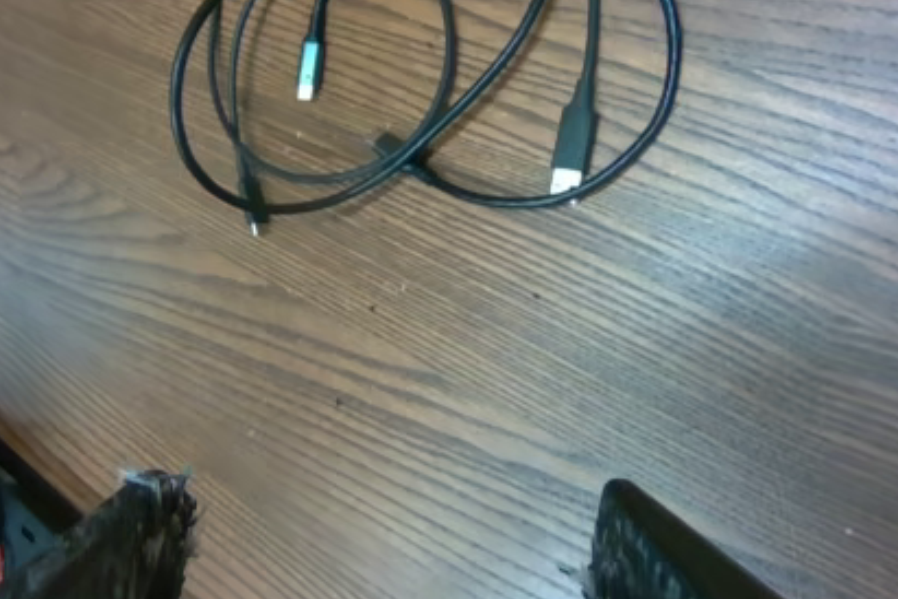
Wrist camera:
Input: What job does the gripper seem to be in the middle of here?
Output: Possibly picking up or sorting cables
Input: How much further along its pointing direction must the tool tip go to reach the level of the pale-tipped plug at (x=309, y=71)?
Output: 11.4 inches
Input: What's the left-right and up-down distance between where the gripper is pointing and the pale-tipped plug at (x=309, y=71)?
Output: 1.9 inches left, 0.2 inches up
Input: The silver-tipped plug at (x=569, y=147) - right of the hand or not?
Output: yes
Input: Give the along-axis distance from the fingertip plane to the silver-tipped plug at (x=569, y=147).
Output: 8.2 inches
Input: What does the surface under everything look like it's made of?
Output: Wood or wood-look laminate
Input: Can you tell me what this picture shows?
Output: Black cables with metal-tipped plugs lie loosely looped on a brown wood-grain surface, with two dark, ragged-looking gripper tips at the bottom edge.
